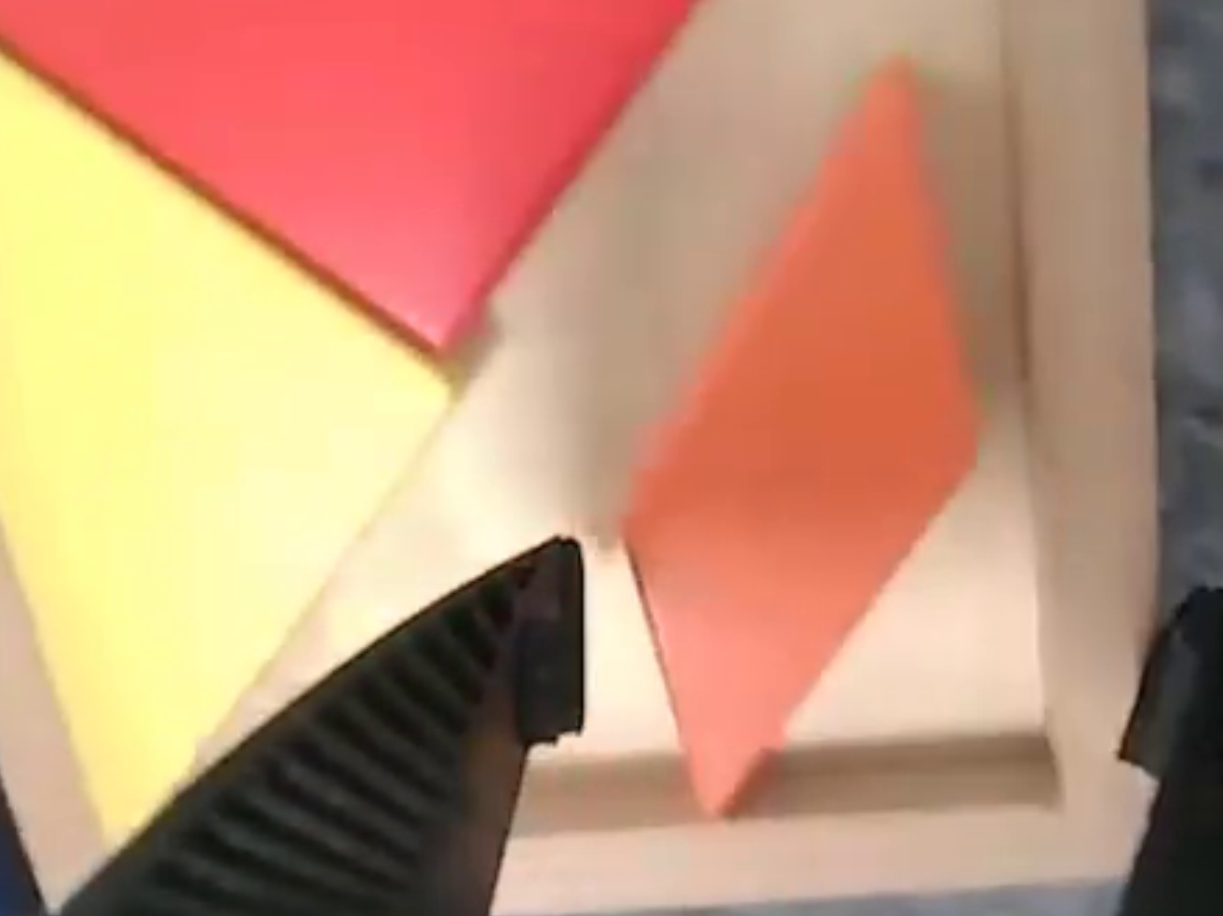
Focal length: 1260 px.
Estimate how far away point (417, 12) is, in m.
0.11
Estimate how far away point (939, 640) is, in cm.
12.9
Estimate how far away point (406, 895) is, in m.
0.08
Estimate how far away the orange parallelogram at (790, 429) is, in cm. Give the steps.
Real span ≈ 2.7 cm
Edge pixels: (697, 373), (934, 516)
Span in pixels = sqrt((934 - 697)^2 + (516 - 373)^2) = 277 px
Distance = focal length * real span / span in pixels = 1260 * 2.7 / 277 = 12.3 cm
